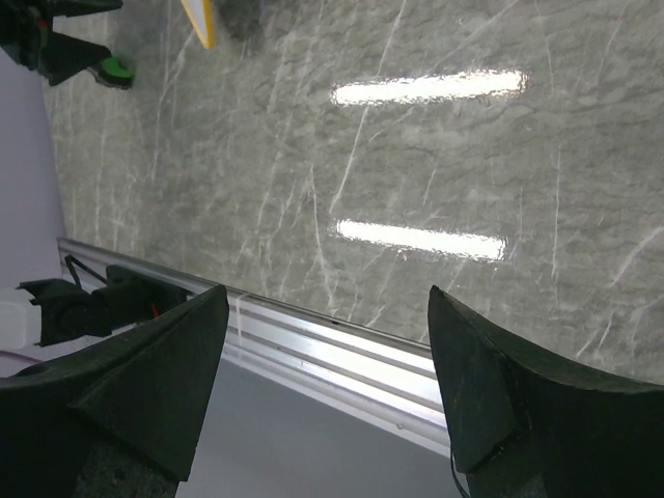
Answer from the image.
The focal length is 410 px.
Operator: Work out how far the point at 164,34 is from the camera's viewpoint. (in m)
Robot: 0.47
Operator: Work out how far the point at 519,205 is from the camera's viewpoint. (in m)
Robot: 0.28
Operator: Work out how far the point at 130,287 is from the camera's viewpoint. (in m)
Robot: 0.57
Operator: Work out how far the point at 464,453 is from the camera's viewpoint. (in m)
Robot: 0.10
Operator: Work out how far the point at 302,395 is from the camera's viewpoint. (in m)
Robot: 0.45
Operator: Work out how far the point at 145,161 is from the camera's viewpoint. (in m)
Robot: 0.54
